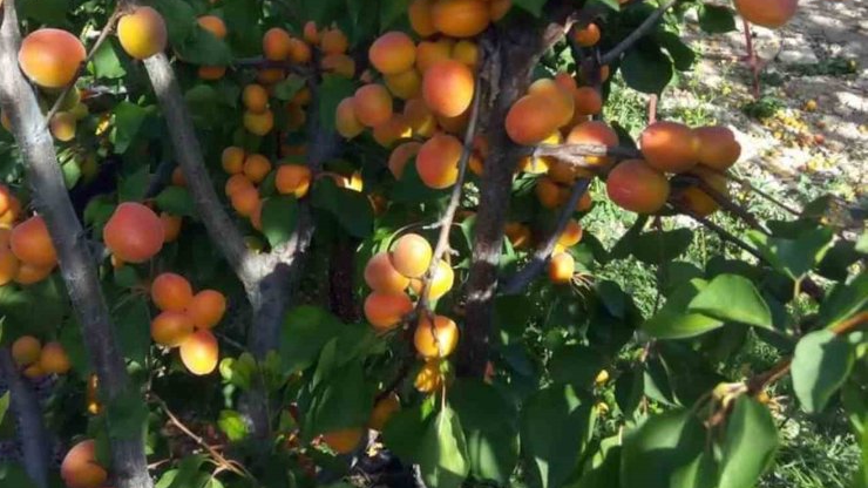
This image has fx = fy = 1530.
width of the orange apricot located at x=51, y=58 (cm)?

approx. 4.6 cm

How much is the width of the cluster of apricots located at x=187, y=320 (cm)?

approx. 7.4 cm

Out of the orange apricot located at x=51, y=58 and the green leaf located at x=746, y=447, which is closer in?

the green leaf

